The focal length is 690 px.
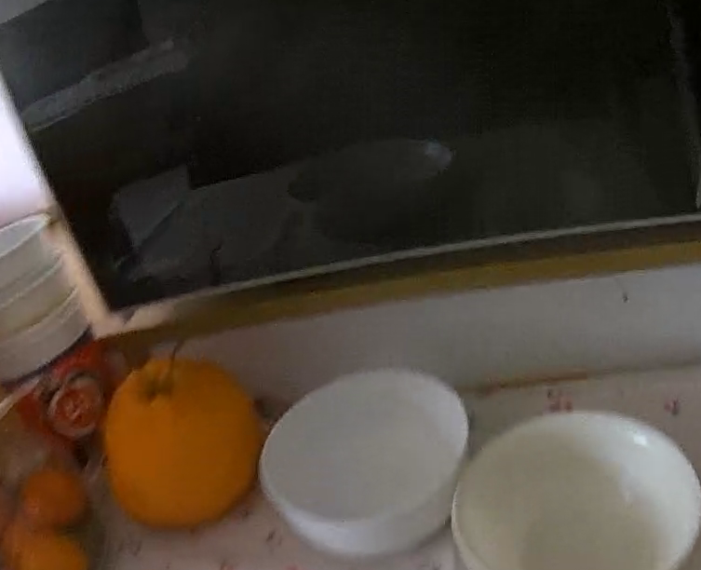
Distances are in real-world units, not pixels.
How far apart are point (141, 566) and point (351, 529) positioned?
150 mm

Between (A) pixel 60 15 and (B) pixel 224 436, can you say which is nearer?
(A) pixel 60 15

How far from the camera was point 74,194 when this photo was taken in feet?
1.17

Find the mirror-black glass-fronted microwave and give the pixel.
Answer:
(395, 37)

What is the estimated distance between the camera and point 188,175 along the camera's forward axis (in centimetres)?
34.8

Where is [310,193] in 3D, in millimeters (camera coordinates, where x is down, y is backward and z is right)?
(-46, -347, -20)

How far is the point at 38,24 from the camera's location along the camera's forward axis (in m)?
0.31

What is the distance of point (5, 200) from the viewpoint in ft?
2.07

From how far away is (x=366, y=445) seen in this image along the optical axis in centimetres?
38.4

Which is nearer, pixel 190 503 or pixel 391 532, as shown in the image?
pixel 391 532

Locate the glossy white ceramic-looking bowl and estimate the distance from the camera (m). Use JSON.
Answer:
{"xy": [364, 458], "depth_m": 0.383}

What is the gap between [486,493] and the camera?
12.60 inches

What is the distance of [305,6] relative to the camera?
29.9 cm

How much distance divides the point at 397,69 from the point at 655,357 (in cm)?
24.5

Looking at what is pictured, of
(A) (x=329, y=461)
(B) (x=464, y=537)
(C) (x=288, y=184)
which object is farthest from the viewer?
(A) (x=329, y=461)

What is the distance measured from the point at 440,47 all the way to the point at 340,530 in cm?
22.7

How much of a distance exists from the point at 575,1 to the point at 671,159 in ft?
0.29

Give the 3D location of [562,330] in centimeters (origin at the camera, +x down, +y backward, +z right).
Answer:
(2.5, -41.5, 13.0)

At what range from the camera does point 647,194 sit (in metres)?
0.32
